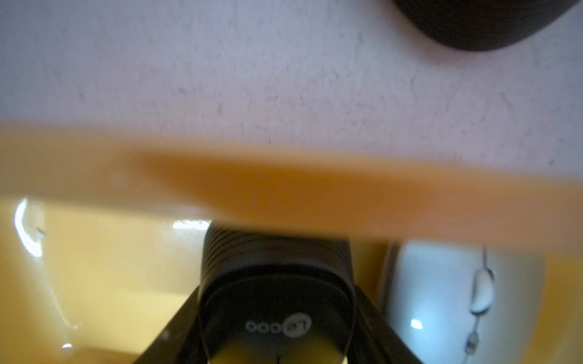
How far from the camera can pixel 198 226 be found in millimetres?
93

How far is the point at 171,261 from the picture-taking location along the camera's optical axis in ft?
0.33

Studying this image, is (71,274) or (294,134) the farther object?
(71,274)

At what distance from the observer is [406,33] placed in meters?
0.07

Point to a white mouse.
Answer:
(458, 299)

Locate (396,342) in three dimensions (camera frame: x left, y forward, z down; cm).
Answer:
(-3.3, 5.9, 4.3)

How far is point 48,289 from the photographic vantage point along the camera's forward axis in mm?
106

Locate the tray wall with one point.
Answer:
[284, 189]

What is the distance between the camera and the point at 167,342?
0.215ft

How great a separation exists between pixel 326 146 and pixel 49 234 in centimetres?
13.3

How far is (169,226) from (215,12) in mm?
82

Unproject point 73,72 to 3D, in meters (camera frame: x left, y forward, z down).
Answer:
(0.078, 0.076, -0.038)

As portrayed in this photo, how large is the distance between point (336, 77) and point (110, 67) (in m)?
0.08

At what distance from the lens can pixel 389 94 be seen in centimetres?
7.5

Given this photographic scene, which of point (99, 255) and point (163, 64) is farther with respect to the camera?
point (99, 255)

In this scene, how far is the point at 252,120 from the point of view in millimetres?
79

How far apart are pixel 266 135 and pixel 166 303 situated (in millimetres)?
98

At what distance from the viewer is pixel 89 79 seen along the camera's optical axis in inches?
3.00

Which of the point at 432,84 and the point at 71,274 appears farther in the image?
the point at 71,274
